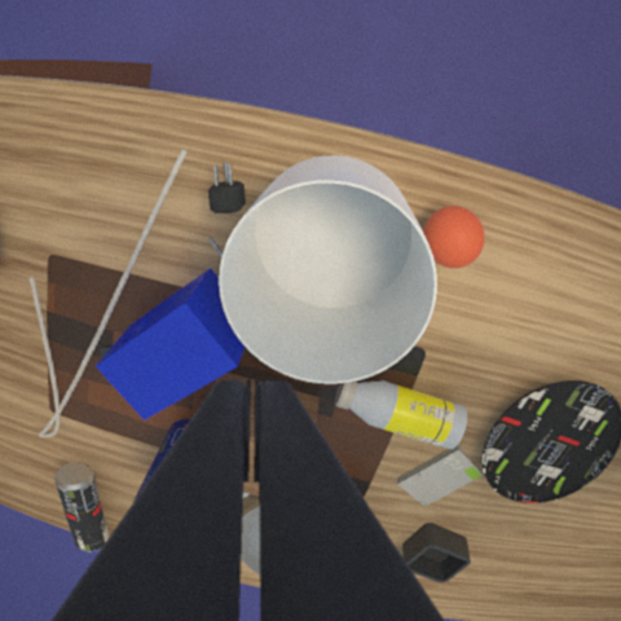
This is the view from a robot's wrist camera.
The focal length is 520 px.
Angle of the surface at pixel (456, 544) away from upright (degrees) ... 0 degrees
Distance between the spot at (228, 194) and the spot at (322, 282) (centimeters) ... 12.3 centimetres
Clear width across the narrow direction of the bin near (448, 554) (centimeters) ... 5.0 centimetres
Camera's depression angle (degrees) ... 65 degrees
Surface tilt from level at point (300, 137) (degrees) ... 0 degrees
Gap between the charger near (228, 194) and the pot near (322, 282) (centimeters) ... 1.0 centimetres
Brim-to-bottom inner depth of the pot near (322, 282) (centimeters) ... 12.8 centimetres
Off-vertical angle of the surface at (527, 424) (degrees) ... 90 degrees
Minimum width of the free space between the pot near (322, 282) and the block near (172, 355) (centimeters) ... 4.1 centimetres
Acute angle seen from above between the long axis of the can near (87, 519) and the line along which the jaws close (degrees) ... 90 degrees
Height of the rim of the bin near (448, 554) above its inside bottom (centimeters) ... 3.3 centimetres
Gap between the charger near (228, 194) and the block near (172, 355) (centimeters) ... 6.3 centimetres
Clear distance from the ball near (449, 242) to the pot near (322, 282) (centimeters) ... 0.5 centimetres
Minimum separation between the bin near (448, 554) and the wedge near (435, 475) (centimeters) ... 3.1 centimetres
